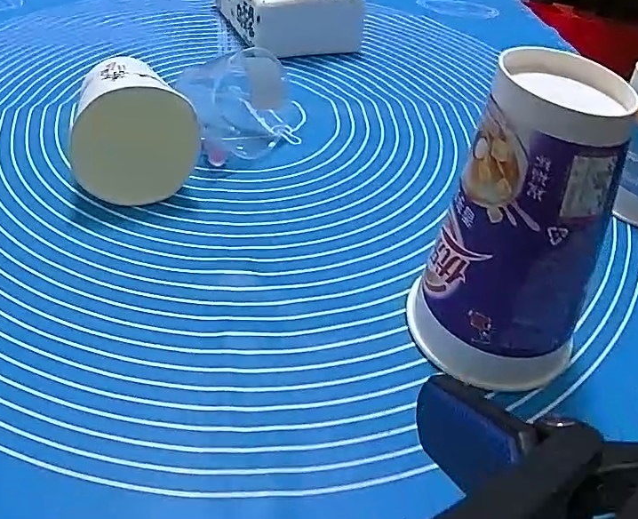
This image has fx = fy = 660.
### how far between point [548, 280] and point [458, 147]
Give it in millimeters. No need to be exact.
Approximately 201 mm.

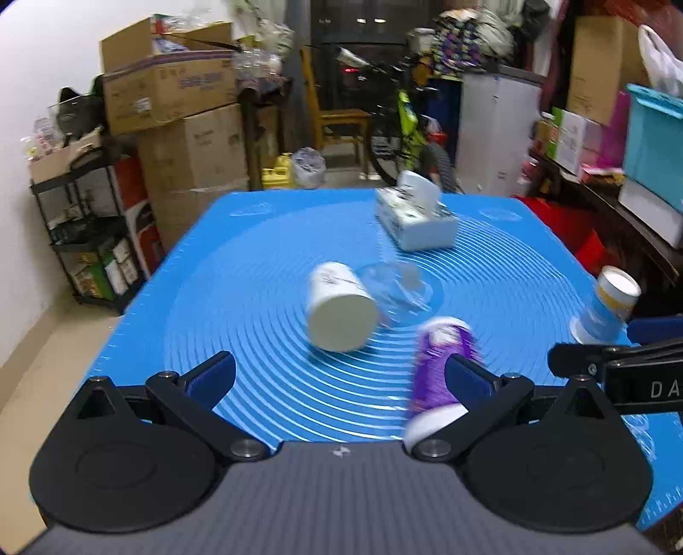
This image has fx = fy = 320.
### how far between point [106, 121] and point [133, 397]
Give it in millimeters. No need to be exact.
Approximately 1185 mm.

